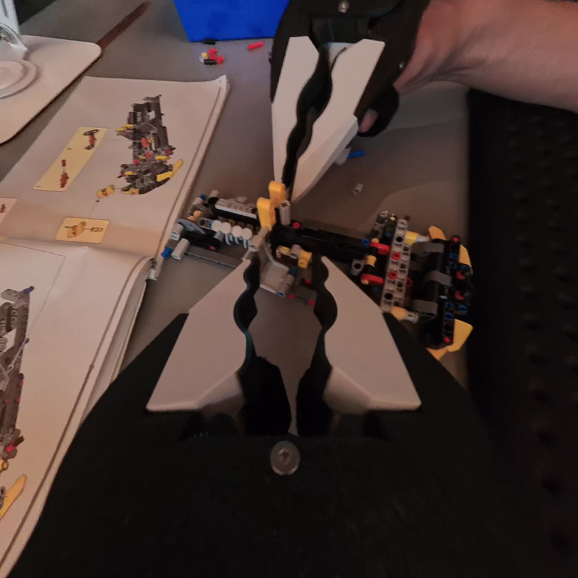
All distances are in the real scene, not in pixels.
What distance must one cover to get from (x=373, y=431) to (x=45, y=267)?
24.9cm

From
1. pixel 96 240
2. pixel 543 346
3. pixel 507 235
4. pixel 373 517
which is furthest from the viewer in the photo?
pixel 96 240

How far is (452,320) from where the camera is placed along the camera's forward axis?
156 millimetres

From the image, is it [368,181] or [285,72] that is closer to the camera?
[285,72]

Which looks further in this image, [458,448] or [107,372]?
[107,372]

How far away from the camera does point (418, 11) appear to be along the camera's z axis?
0.436ft

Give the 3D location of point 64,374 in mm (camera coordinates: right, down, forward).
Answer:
(-152, 58, 165)

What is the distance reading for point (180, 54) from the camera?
0.340 metres

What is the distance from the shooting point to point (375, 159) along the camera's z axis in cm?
24.8

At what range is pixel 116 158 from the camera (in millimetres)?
256

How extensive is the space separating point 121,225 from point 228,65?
0.903 feet

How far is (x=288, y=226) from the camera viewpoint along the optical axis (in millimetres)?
161

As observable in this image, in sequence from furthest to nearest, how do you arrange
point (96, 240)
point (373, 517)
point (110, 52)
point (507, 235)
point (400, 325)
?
point (110, 52)
point (96, 240)
point (507, 235)
point (400, 325)
point (373, 517)

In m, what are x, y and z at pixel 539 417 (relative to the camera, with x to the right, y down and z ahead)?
(0.140, 0.071, 0.136)

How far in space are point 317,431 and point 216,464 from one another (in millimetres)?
124

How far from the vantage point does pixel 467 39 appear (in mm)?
188

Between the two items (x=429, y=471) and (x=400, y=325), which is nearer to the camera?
(x=429, y=471)

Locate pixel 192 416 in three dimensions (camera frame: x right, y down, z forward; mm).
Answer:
(-24, 32, 61)

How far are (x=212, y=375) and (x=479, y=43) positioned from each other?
309 mm

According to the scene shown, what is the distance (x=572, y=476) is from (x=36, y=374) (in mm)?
322

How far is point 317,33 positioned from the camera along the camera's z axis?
15.7cm

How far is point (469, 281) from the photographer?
0.166m

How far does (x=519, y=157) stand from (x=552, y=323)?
15.5 centimetres
